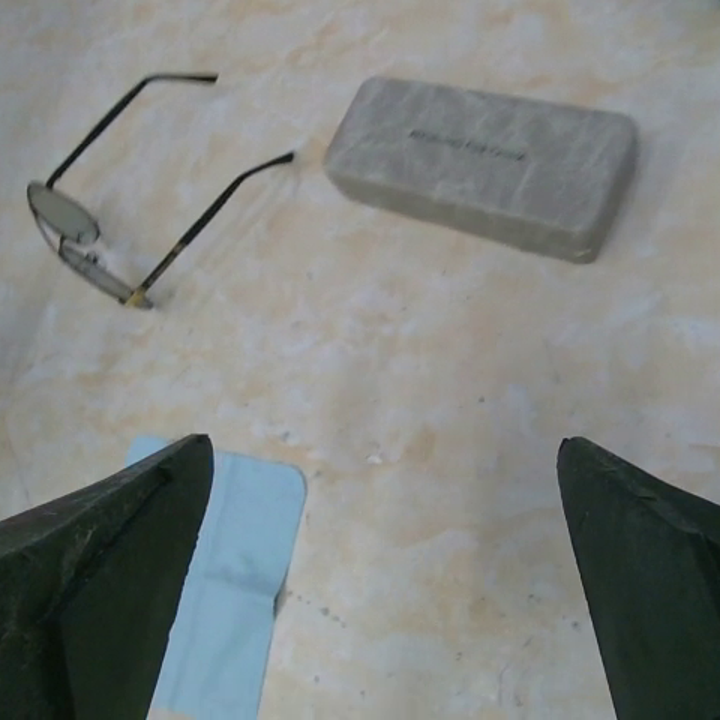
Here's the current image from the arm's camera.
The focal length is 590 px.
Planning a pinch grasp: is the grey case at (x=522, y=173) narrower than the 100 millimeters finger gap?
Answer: yes
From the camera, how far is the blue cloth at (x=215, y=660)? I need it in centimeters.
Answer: 30
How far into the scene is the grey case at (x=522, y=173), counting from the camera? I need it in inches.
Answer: 11
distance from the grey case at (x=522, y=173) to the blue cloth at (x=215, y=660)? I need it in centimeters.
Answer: 29
